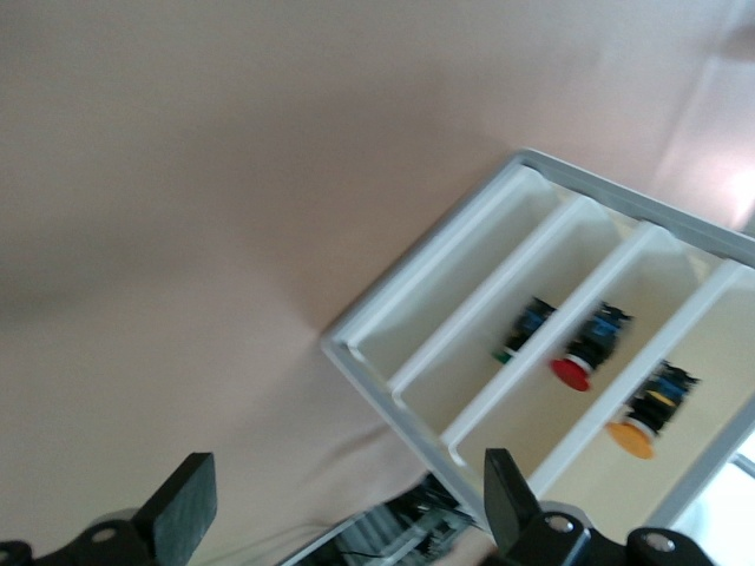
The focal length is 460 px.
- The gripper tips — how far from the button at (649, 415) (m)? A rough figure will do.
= 0.31
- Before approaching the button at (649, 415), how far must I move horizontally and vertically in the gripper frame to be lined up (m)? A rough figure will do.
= 0.23 right, then 0.06 down
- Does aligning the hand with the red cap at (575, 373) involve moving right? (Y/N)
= Y
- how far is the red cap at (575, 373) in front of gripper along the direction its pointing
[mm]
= 224
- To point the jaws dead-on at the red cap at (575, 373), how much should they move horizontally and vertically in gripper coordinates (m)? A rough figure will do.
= 0.18 right, then 0.03 down
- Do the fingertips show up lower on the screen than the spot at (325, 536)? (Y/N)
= N
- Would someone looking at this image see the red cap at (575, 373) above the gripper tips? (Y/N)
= Y
